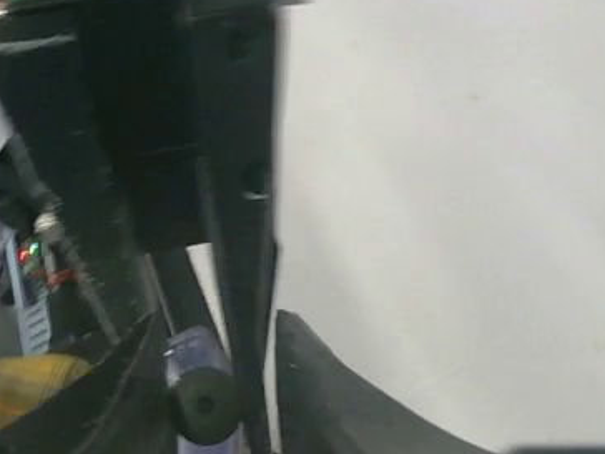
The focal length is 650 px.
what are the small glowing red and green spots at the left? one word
lights
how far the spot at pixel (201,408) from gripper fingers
Approx. 0.019 metres.
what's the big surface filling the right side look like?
plain, off-white, smooth
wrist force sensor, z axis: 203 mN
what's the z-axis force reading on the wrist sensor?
The wrist sensor reads 203 mN on the z axis.
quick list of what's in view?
black gripper parts, purplish object with dark round end, yellow item, small lights, pale surface
